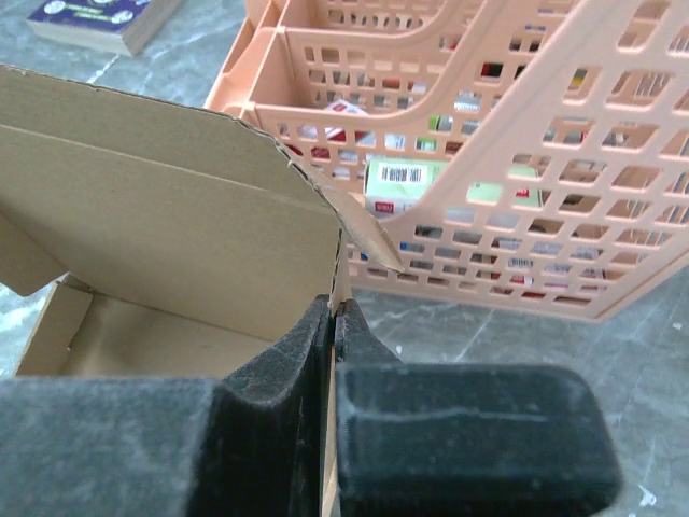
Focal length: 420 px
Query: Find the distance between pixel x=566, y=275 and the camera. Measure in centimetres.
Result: 24.1 centimetres
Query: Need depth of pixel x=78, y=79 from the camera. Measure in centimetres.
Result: 43.5 centimetres
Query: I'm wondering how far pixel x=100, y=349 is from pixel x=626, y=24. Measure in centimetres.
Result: 32.3 centimetres
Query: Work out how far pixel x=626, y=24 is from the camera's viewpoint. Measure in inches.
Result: 4.5 inches
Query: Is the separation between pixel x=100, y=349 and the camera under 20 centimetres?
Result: no
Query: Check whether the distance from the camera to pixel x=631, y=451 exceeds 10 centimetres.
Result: yes
